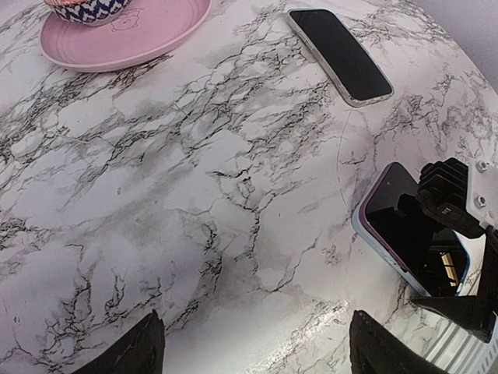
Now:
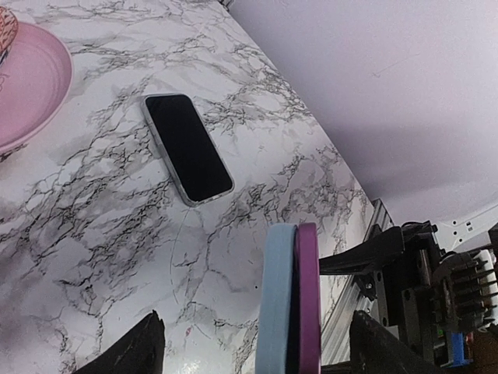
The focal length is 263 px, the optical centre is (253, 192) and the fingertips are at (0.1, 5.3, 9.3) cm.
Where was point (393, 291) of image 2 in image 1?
out of view
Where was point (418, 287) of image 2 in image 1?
out of view
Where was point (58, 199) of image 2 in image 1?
[212, 96]
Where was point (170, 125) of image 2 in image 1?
[320, 33]
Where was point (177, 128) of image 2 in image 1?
[327, 36]
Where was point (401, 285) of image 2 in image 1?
out of view
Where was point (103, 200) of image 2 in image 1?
[261, 96]
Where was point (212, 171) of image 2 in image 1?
[370, 75]
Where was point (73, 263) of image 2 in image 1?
[230, 155]
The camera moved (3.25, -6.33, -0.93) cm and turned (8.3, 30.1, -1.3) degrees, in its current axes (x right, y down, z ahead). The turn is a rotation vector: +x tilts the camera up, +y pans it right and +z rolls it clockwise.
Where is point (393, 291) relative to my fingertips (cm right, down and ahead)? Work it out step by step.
In image 1: out of view, so can't triangulate
Estimated depth ≈ 18.0 cm
Right of the camera ≈ 11.1 cm
Down from the camera ≈ 7.9 cm
Offset = (right, down, depth) − fingertips = (11.1, 7.9, 18.0) − (0.1, 5.3, 9.3) = (11.0, 2.6, 8.7) cm
Would closing now pinch that exact spot? no
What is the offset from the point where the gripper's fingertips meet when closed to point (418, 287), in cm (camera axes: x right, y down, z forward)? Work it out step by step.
In image 1: out of view, so can't triangulate
Estimated depth ≈ 14.6 cm
Right of the camera ≈ 11.1 cm
Down from the camera ≈ 6.4 cm
Offset = (right, down, depth) − fingertips = (11.1, 6.4, 14.6) − (0.1, 5.3, 9.3) = (11.0, 1.1, 5.3) cm
Would closing now pinch that exact spot? no
